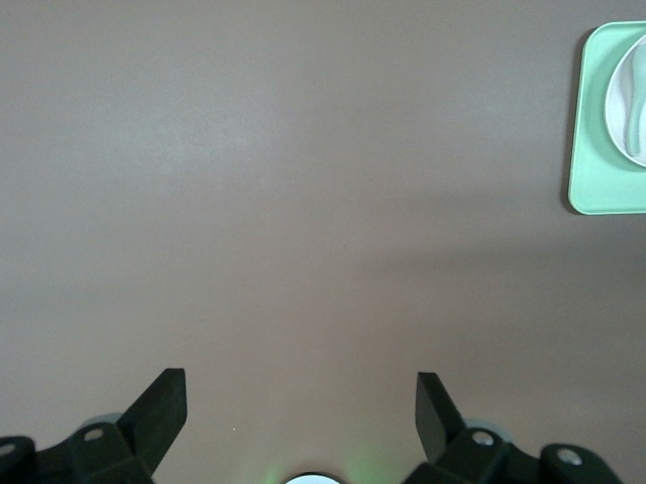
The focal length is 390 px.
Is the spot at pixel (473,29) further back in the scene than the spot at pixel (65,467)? yep
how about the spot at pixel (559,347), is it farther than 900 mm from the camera nope
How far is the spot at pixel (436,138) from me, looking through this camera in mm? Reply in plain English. Maybe 578 mm.
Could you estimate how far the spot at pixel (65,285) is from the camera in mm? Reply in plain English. 632 mm from the camera.
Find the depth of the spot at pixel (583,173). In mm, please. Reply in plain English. The depth is 578 mm.
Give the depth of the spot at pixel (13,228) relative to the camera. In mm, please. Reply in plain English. Around 613 mm.
